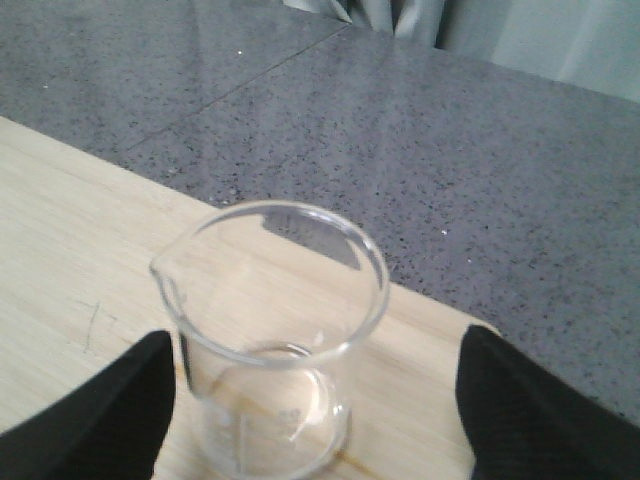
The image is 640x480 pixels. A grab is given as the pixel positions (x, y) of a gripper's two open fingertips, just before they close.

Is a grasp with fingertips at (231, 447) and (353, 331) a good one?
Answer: No

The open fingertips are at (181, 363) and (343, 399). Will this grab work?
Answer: Yes

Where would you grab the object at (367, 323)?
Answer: [[261, 339], [369, 418]]

